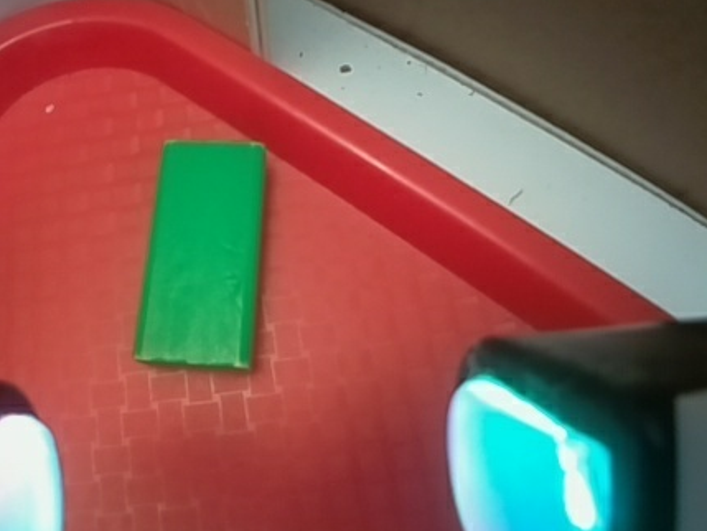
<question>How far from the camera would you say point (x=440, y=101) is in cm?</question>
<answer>17.8</answer>
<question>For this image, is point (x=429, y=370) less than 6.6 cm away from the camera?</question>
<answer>No.</answer>
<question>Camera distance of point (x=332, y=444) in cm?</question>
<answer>14.6</answer>
